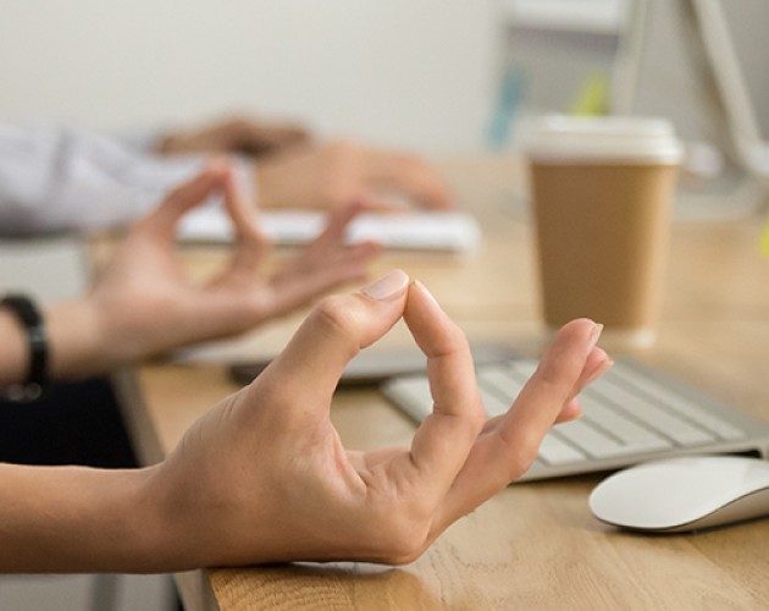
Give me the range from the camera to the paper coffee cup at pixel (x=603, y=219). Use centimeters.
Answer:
It's roughly 108.2 cm from the lens.
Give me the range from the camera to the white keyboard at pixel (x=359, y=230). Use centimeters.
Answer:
It's roughly 144.3 cm from the lens.
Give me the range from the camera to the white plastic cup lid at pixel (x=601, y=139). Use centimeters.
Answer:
It's roughly 107.4 cm from the lens.
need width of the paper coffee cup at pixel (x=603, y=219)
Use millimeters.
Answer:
Approximately 76 mm.
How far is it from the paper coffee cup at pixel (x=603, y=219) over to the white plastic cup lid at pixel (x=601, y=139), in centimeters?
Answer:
4.5 cm or so.
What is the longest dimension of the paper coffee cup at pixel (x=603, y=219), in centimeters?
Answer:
12.6 cm, roughly.
